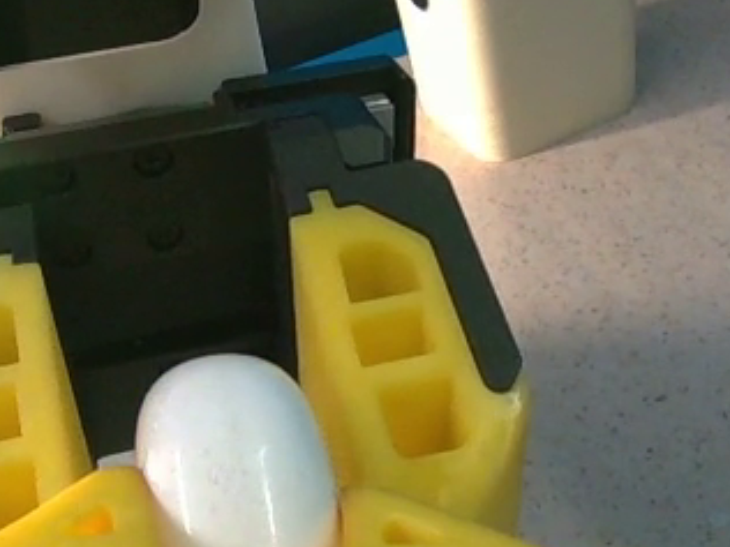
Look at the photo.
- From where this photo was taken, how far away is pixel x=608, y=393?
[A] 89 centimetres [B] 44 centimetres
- B
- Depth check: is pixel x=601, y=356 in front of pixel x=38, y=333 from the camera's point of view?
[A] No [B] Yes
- A
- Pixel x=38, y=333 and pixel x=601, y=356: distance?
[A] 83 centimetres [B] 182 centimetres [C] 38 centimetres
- C
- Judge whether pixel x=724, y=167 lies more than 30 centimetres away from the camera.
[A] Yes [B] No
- A
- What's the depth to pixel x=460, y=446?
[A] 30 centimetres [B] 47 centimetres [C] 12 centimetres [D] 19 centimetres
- C
